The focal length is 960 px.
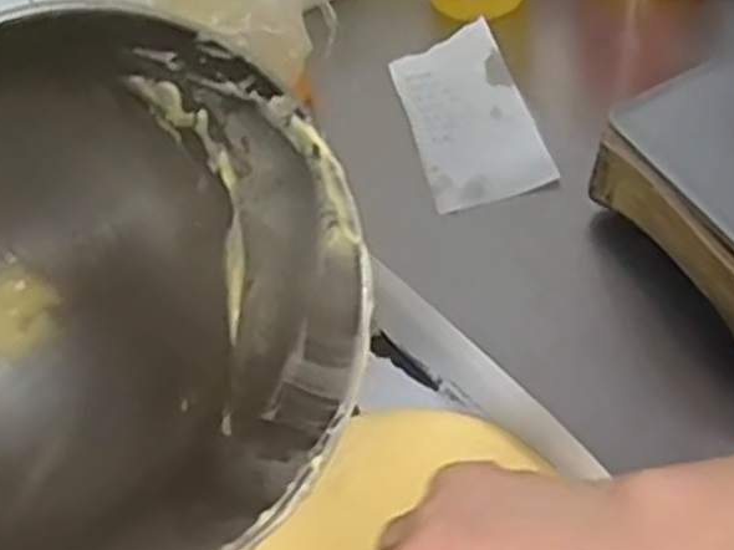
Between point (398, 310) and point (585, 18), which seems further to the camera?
point (585, 18)

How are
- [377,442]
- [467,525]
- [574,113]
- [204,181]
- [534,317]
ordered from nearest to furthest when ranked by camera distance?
[467,525] < [204,181] < [377,442] < [534,317] < [574,113]

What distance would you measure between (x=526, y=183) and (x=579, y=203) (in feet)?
0.177

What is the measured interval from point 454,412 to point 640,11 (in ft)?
1.897

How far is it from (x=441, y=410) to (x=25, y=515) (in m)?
0.365

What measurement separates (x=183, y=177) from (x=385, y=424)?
30.4cm

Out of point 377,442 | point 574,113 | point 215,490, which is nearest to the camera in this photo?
point 215,490

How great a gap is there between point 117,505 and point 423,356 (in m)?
0.363

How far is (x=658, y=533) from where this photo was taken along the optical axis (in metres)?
0.360

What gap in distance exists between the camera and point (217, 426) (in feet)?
1.655

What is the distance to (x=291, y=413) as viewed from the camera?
0.475 meters

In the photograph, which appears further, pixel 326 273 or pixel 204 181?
pixel 204 181

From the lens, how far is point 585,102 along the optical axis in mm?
1161

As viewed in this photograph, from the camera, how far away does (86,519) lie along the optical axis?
1.550 feet

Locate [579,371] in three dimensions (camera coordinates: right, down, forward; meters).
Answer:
(0.191, 0.087, 0.857)

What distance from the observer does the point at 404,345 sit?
80.7cm

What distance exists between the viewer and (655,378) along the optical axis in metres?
0.863

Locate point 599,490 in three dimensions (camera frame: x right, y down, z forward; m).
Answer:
(0.089, 0.082, 0.365)

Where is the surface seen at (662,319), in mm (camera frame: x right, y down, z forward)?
(271, 41, 863)

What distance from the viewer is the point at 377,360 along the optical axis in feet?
2.648

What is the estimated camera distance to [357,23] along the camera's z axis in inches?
44.74

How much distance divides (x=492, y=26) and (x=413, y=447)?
1.696 feet

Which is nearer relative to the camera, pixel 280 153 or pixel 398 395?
pixel 280 153
